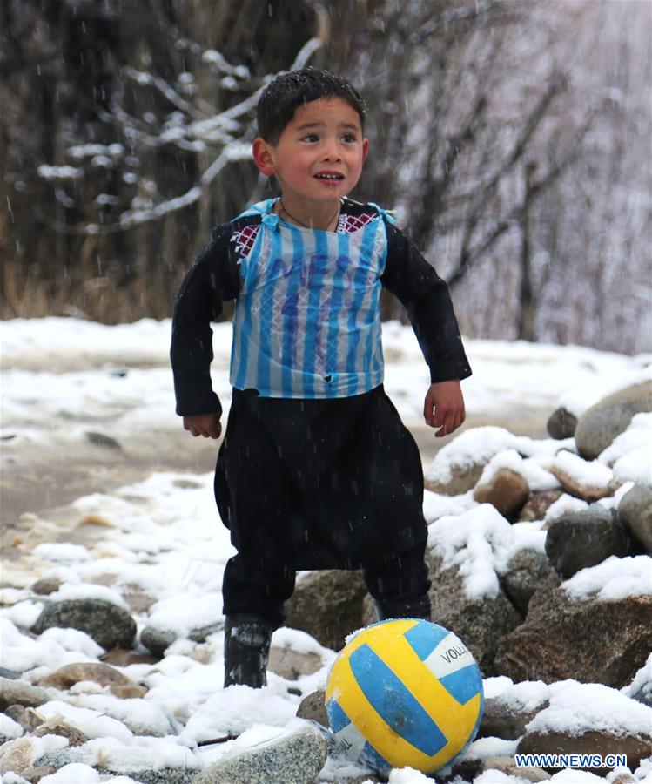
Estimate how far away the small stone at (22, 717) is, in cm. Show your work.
Edge pixels: (10, 705), (35, 729)
Real size ≈ 8.9 cm
Size in the image = √((35 − 10)² + (729 − 705)²) = 35 px
Focal length ≈ 2170 px
Depth = focal length × real size / size in the image = 2170 × 8.9 / 35 = 551.8 cm
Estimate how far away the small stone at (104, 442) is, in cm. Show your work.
Edge pixels: (84, 436), (122, 446)
Real size ≈ 21.5 cm
Size in the image = √((122 − 84)² + (446 − 436)²) = 39 px
Depth = focal length × real size / size in the image = 2170 × 21.5 / 39 = 1196.3 cm
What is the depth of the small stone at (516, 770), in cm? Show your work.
Edge pixels: (482, 762), (550, 776)
Real size ≈ 14.9 cm
Size in the image = √((550 − 482)² + (776 − 762)²) = 69 px
Depth = focal length × real size / size in the image = 2170 × 14.9 / 69 = 468.6 cm
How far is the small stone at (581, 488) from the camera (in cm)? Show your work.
Edge pixels: (548, 469), (614, 491)
Real size ≈ 23.8 cm
Size in the image = √((614 − 548)² + (491 − 469)²) = 70 px
Depth = focal length × real size / size in the image = 2170 × 23.8 / 70 = 737.8 cm
